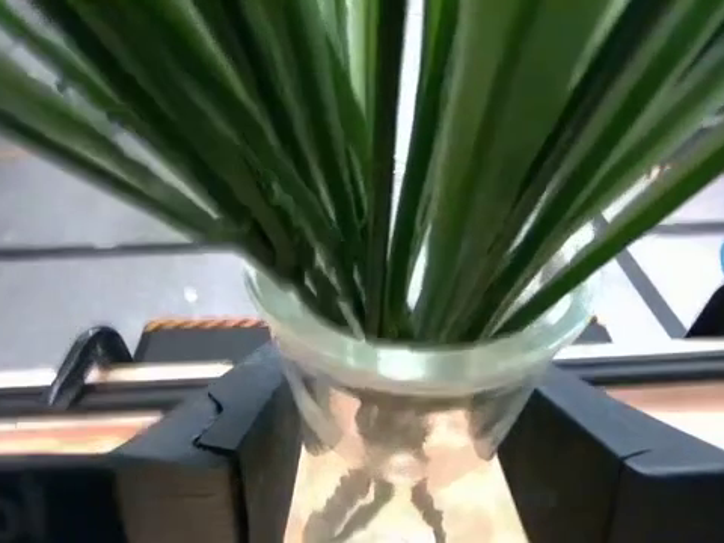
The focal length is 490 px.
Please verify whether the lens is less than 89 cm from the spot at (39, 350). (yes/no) No.
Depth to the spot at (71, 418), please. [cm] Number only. 35.9
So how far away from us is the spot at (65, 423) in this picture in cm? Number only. 35.7
